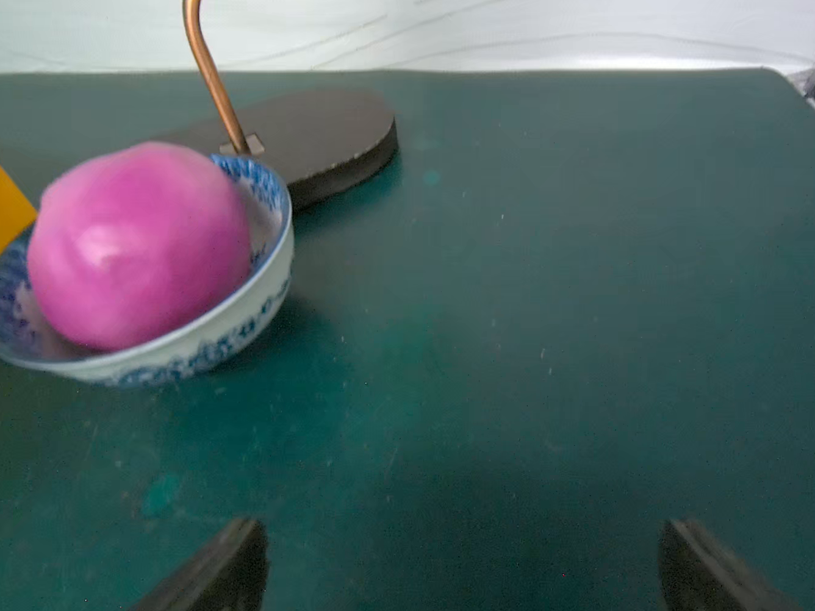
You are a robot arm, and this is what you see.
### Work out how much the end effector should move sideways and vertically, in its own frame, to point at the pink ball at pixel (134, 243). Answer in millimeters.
left 119 millimeters, up 41 millimeters

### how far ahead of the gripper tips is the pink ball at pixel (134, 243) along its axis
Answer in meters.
0.083 meters

